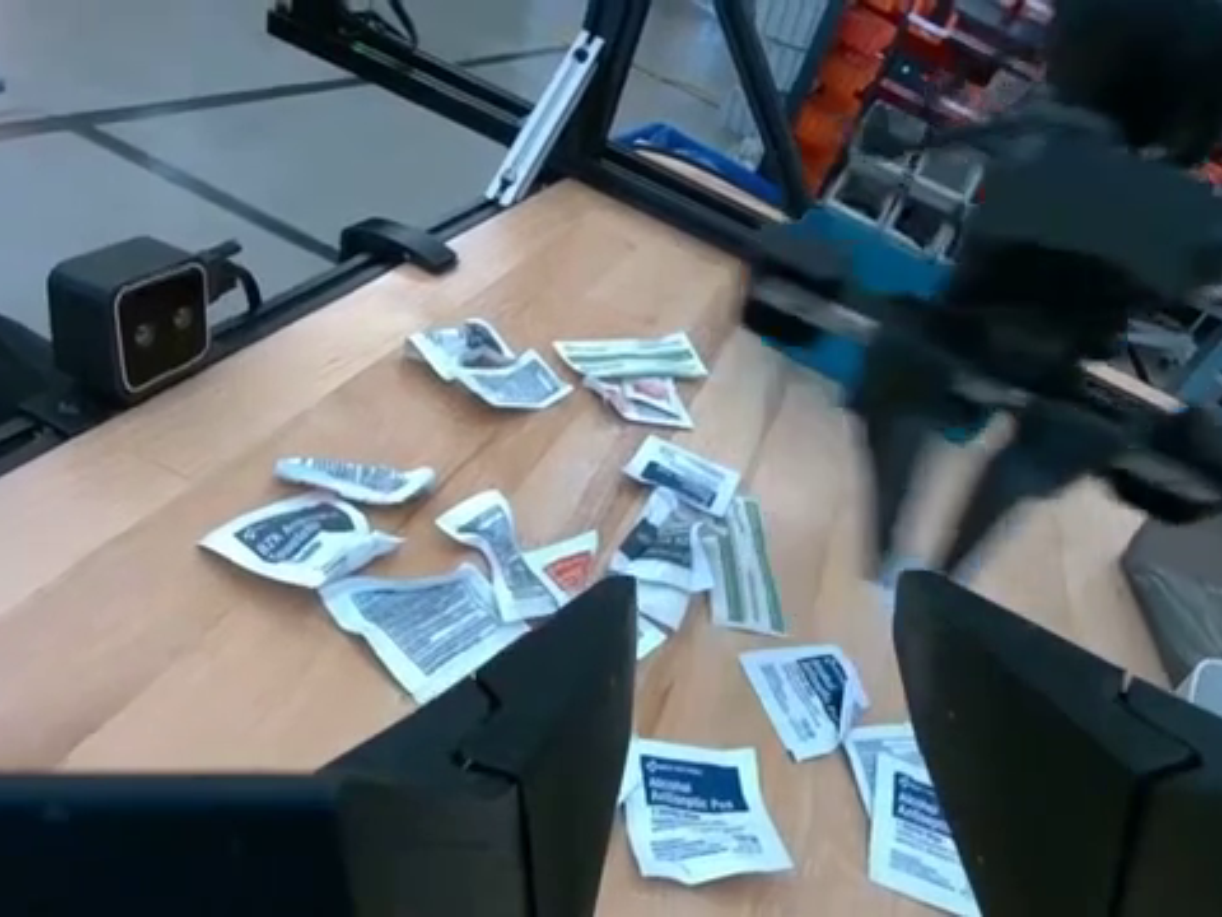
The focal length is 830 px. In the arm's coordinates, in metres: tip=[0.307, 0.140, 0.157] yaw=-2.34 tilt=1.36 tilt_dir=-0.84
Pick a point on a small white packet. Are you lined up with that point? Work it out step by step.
Small white packet: pixel (304, 538)
Where the gripper would land if lowered straight down: below the picture
Error right in the picture ≈ -0.104 m
Error up in the picture ≈ 0.142 m
Picture right, in the arm's axes = (cos(yaw), sin(yaw)) = (cos(-2.34), sin(-2.34)) = (-0.696, -0.718)
Picture up, in the arm's axes = (-sin(yaw), cos(yaw)) = (0.718, -0.696)
Move = error right × picture right + error up × picture up = -0.104 × (-0.696, -0.718) + 0.142 × (0.718, -0.696) = (0.174, -0.024) m
Target = tip + move = (0.307, 0.140) + (0.174, -0.024) = (0.481, 0.116) m
Length of the move = √(0.174² + (-0.024)²) = 0.176 m
Lined up (within 0.02 m)? 0.176 ≥ 0.02, so no
